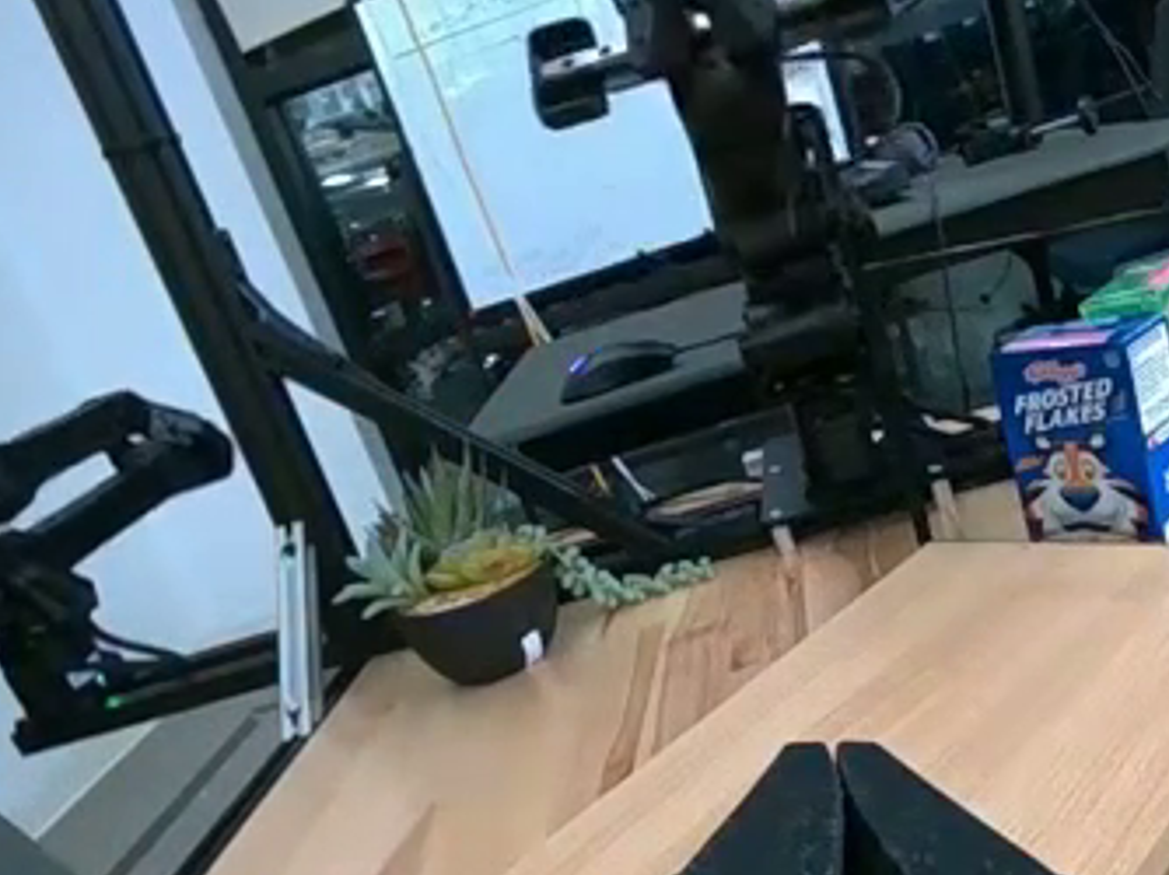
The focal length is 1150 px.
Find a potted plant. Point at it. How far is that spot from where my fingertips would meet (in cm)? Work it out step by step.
Where the fingertips would meet: pixel (846, 787), depth ~ 10.9 cm
Potted plant: pixel (460, 572), depth ~ 67.7 cm
Forward = object depth - fingertip depth = 67.7 - 10.9 = 56.8 cm
Right of the fingertips ~ -17.4 cm
Down from the fingertips ~ -3.1 cm
Distance = sqrt(forward**2 + right**2 + down**2) = sqrt(56.8**2 + (-17.4)**2 + (-3.1)**2) = 59.5 cm
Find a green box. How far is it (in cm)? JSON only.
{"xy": [1153, 288], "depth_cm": 53.0}
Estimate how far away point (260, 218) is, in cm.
363.6
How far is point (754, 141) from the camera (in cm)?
61.4
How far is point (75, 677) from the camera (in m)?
0.73
